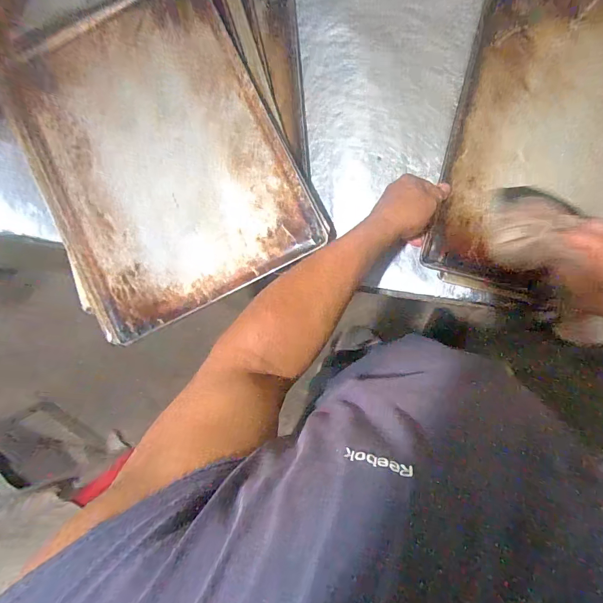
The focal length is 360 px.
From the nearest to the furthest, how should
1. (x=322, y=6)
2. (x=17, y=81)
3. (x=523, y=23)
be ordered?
(x=523, y=23) → (x=322, y=6) → (x=17, y=81)

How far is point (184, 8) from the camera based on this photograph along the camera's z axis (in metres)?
0.516

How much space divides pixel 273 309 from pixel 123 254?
1.005ft

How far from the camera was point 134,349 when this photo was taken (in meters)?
0.529

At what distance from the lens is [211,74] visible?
1.699 ft

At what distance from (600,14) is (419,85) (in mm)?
249

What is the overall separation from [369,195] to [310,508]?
0.434 m

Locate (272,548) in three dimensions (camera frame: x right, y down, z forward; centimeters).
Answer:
(-1.2, 10.8, 16.3)

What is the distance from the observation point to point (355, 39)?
0.509m

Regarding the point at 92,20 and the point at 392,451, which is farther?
the point at 92,20

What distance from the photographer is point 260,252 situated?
0.505m

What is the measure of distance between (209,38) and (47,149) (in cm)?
28.8

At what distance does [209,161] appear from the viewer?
52.5 centimetres

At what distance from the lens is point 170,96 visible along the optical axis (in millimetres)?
533

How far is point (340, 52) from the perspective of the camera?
0.516 metres

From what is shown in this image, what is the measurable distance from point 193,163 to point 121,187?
0.380ft

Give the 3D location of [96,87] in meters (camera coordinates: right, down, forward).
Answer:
(-0.297, -0.315, 0.551)

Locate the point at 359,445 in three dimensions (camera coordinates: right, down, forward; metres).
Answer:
(0.038, 0.090, 0.226)

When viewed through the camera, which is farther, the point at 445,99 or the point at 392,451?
the point at 445,99

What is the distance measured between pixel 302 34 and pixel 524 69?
323 millimetres

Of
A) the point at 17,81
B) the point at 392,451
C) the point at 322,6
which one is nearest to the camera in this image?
the point at 392,451

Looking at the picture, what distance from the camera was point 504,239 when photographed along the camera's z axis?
0.433 meters
